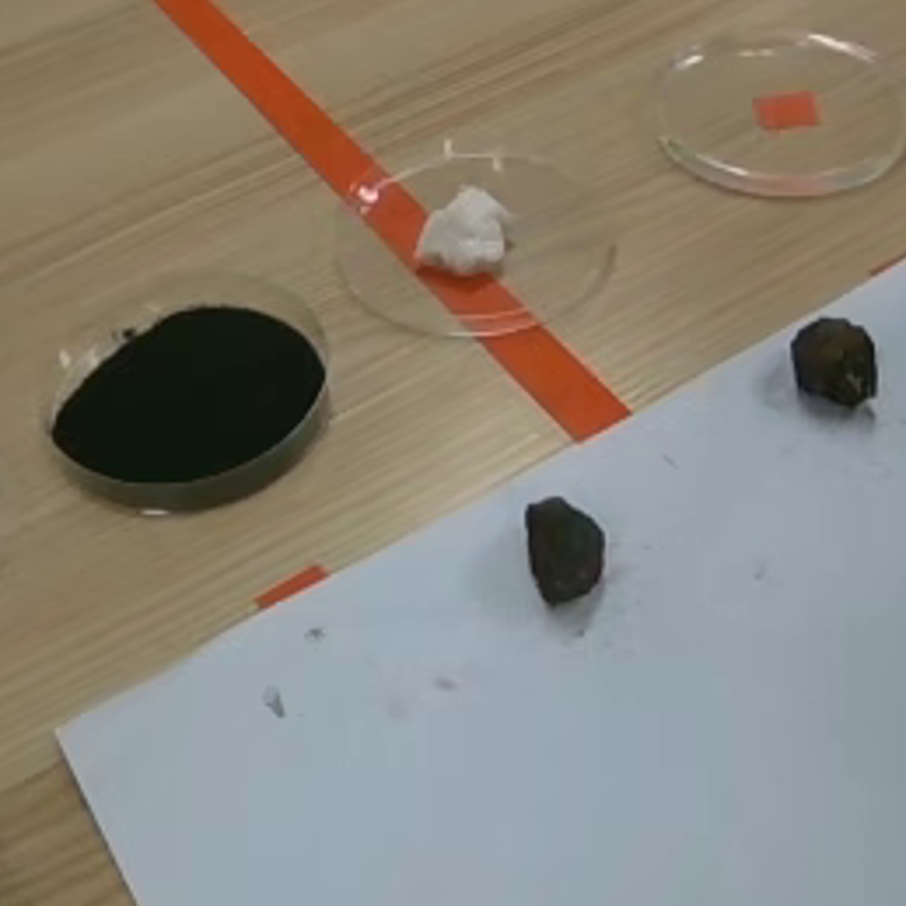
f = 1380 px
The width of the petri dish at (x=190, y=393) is 8.8 centimeters.
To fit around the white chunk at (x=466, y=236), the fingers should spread 2.7 centimeters.
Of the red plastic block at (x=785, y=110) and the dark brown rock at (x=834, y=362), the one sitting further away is the red plastic block.
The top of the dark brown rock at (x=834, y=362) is 2.0 centimeters above the tabletop.
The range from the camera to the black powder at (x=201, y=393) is 41.6 centimeters.
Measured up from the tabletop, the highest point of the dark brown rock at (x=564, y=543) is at 1.8 centimeters.
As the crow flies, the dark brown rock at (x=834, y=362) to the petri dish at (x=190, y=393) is 18.7 centimeters.
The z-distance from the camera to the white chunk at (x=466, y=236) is 44.2 centimeters.
